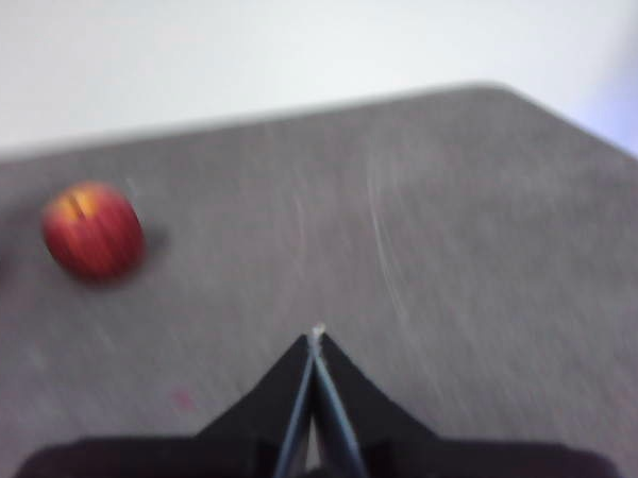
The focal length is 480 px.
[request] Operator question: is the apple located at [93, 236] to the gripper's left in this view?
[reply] Yes.
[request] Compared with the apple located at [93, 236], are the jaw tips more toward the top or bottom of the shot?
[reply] Bottom.
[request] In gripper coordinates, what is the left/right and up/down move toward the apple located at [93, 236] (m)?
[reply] 0.173 meters to the left; 0.051 meters down.
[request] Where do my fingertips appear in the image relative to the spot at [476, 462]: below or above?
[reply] Above.
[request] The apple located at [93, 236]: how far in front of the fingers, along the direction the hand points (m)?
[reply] Approx. 0.241 meters.
